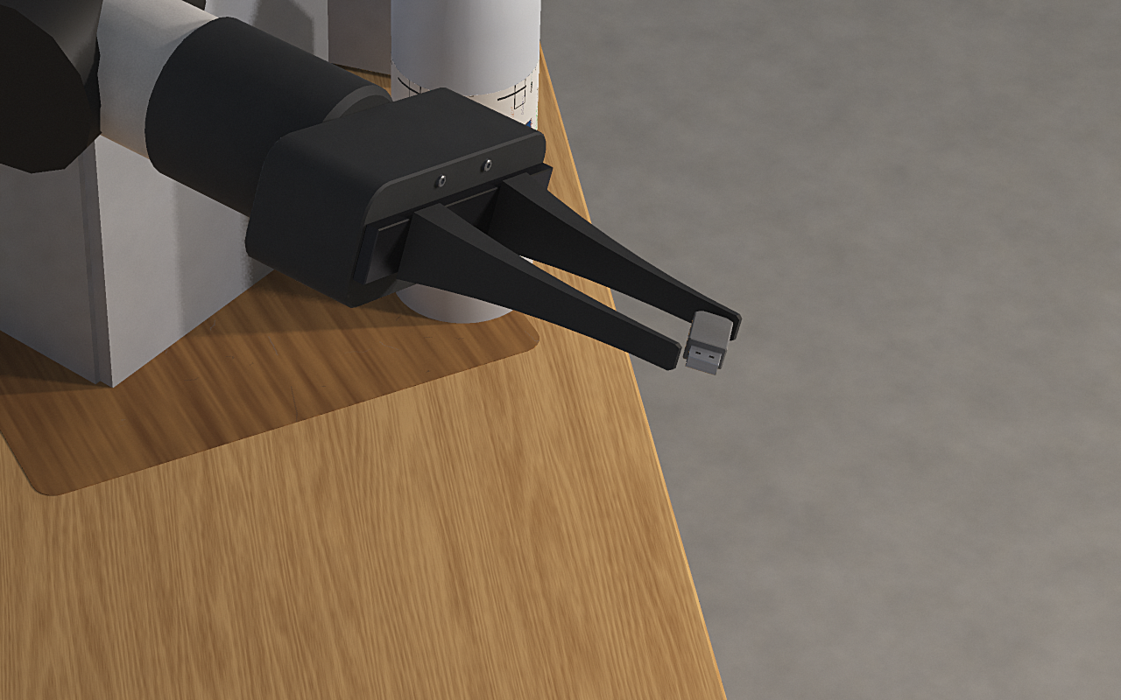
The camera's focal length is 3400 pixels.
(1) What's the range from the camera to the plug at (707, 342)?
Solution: Approx. 1.28m.
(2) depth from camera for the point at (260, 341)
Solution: Approx. 1.80m.
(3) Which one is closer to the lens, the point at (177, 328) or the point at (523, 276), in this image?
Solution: The point at (523, 276).
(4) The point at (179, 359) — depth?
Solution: Approx. 1.78m.
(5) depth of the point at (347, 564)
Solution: Approx. 1.67m.
